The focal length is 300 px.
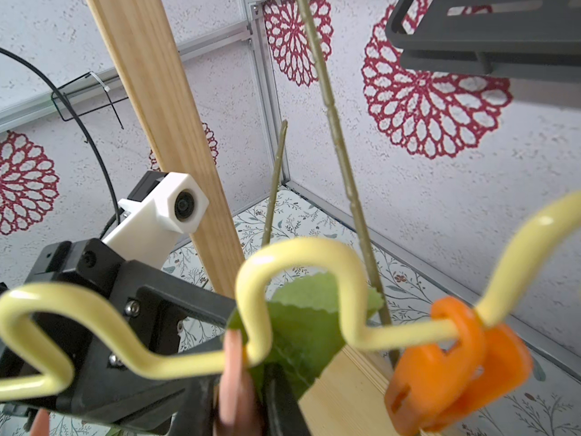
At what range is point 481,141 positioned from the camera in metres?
0.428

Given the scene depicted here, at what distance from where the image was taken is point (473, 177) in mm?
460

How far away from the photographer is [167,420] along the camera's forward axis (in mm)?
129

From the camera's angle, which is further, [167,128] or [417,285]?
[417,285]

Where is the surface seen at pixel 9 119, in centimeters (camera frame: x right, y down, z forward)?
(-49.4, -16.1, 44.8)

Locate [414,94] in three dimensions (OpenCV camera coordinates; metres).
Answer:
(0.171, -0.166, 0.467)

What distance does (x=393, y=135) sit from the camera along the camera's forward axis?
526 mm

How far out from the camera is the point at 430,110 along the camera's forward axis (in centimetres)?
46.0

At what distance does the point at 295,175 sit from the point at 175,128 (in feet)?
1.993

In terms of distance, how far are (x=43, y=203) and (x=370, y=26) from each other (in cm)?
67.2

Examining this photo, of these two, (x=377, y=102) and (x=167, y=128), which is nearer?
(x=167, y=128)

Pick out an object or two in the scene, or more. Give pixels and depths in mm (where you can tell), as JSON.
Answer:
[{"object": "pale yellow clothes hanger", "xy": [301, 246]}, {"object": "pink clothespin", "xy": [229, 407], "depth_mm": 77}]

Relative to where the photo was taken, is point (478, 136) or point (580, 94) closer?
point (580, 94)

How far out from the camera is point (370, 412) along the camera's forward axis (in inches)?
15.67

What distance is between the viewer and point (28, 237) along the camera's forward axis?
55.0 cm

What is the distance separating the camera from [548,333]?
478mm

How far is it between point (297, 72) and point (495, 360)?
0.634 m

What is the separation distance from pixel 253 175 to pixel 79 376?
73.8 centimetres
